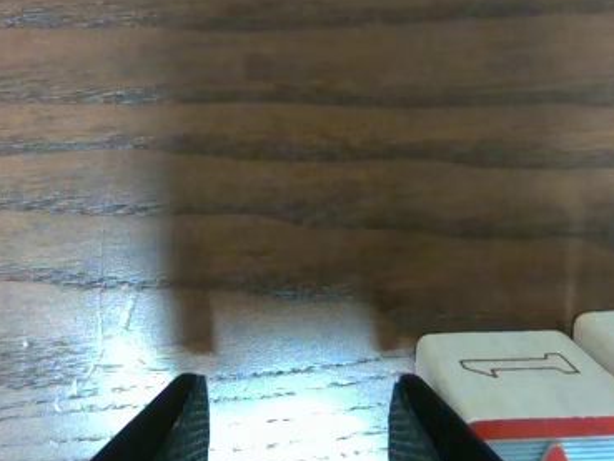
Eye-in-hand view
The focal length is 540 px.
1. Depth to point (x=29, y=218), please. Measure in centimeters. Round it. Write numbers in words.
Ten centimetres
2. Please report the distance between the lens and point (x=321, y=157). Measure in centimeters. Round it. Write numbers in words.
Ten centimetres
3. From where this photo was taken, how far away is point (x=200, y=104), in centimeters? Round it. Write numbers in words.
Ten centimetres
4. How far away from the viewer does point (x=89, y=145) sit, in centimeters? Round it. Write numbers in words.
Ten centimetres
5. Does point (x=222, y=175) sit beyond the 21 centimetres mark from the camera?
Nope
